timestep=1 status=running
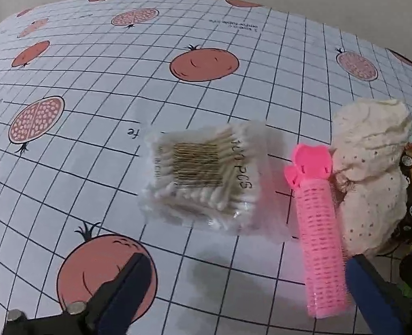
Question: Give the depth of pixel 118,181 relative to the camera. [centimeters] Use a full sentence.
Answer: The camera is separated from pixel 118,181 by 16.7 cm.

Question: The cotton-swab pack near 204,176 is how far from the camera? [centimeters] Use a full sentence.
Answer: From the viewpoint of this photo, the cotton-swab pack near 204,176 is 13.5 cm away.

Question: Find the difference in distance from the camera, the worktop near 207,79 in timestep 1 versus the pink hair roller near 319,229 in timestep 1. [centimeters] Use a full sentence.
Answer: The depth of the worktop near 207,79 in timestep 1 minus the depth of the pink hair roller near 319,229 in timestep 1 comes out to 10.1 cm.

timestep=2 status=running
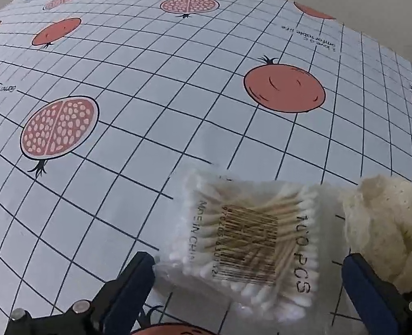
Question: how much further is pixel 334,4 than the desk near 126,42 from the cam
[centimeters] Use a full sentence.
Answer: The extra depth of pixel 334,4 over the desk near 126,42 is 5.4 cm.

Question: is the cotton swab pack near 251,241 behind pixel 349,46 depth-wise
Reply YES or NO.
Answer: NO.

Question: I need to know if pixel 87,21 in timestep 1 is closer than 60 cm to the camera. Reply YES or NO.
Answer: YES.

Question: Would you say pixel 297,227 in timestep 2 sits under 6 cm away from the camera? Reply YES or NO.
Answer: NO.

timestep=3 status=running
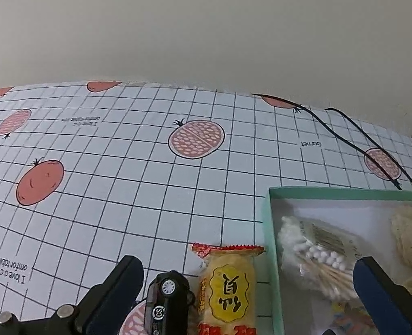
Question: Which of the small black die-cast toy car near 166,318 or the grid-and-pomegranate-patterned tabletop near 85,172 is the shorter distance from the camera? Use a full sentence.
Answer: Depth-wise, of the small black die-cast toy car near 166,318 and the grid-and-pomegranate-patterned tabletop near 85,172, the nearer is the small black die-cast toy car.

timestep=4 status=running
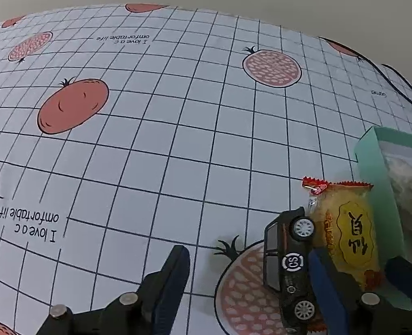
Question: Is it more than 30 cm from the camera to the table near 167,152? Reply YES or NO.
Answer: NO.

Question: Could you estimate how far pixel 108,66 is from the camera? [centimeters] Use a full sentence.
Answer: The depth at pixel 108,66 is 22.0 cm.

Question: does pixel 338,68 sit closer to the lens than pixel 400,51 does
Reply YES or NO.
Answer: YES.

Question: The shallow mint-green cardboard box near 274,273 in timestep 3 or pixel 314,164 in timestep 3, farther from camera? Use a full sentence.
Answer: Measured from the camera, the farther of the shallow mint-green cardboard box near 274,273 in timestep 3 and pixel 314,164 in timestep 3 is pixel 314,164 in timestep 3.

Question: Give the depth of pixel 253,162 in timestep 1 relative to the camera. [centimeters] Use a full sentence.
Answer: From where the picture was taken, pixel 253,162 in timestep 1 is about 14.9 cm away.

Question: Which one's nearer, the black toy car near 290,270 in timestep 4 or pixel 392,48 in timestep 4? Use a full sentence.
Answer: The nearer to the camera, of the black toy car near 290,270 in timestep 4 and pixel 392,48 in timestep 4, is the black toy car near 290,270 in timestep 4.

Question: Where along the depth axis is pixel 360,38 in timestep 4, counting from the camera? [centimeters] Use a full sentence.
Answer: Along the camera's viewing axis, pixel 360,38 in timestep 4 is 30.5 cm out.

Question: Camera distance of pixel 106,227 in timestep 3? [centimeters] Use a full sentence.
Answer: Pixel 106,227 in timestep 3 lies at roughly 21.1 cm from the camera.

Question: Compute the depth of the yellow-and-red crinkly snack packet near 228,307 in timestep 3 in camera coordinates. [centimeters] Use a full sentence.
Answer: The photo places the yellow-and-red crinkly snack packet near 228,307 in timestep 3 at a depth of 14.7 cm.

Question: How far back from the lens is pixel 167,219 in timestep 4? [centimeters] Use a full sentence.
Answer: Measured from the camera, pixel 167,219 in timestep 4 is 14.9 cm away.

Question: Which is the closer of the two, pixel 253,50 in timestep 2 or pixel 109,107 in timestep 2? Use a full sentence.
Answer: In the comparison between pixel 253,50 in timestep 2 and pixel 109,107 in timestep 2, the closer to the camera is pixel 109,107 in timestep 2.

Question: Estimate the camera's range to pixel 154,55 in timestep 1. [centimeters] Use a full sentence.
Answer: From where the picture was taken, pixel 154,55 in timestep 1 is about 24.8 cm away.

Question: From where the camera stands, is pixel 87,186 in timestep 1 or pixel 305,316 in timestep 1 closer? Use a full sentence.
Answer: Depth-wise, of pixel 87,186 in timestep 1 and pixel 305,316 in timestep 1, the nearer is pixel 305,316 in timestep 1.

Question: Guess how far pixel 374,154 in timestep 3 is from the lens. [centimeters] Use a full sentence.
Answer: The camera's distance to pixel 374,154 in timestep 3 comes out to 29.0 cm.

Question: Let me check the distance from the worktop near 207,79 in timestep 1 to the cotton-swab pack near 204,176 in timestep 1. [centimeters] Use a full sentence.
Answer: The cotton-swab pack near 204,176 in timestep 1 lies at a distance from the worktop near 207,79 in timestep 1 of about 12.5 cm.

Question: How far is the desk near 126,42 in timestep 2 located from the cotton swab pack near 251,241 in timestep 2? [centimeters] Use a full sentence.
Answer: The cotton swab pack near 251,241 in timestep 2 lies at a distance from the desk near 126,42 in timestep 2 of about 21.4 cm.

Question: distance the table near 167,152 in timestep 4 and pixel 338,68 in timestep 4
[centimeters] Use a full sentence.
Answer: From the table near 167,152 in timestep 4 to pixel 338,68 in timestep 4 it is 23.5 cm.

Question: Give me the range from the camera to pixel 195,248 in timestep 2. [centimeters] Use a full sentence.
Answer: Seen from the camera, pixel 195,248 in timestep 2 lies at a depth of 9.3 cm.

